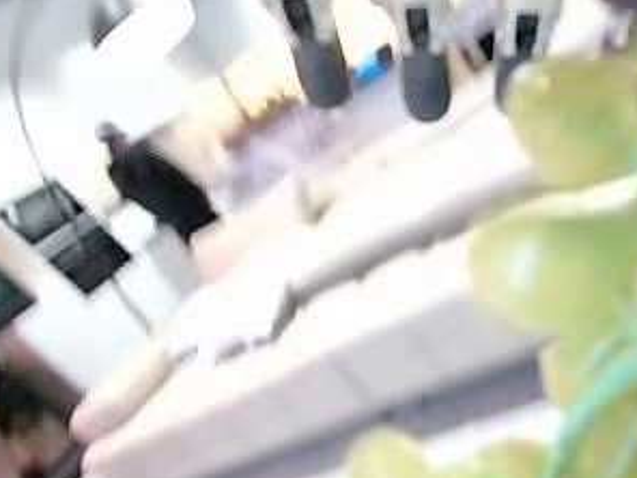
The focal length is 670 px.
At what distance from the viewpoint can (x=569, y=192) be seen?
0.111 metres

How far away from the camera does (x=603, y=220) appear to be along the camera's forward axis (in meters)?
0.068

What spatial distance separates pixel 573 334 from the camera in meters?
0.069

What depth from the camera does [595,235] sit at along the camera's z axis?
0.067m

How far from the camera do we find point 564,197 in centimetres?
11.7

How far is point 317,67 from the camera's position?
0.552ft

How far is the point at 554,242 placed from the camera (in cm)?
6.8

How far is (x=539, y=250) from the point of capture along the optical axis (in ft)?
0.226
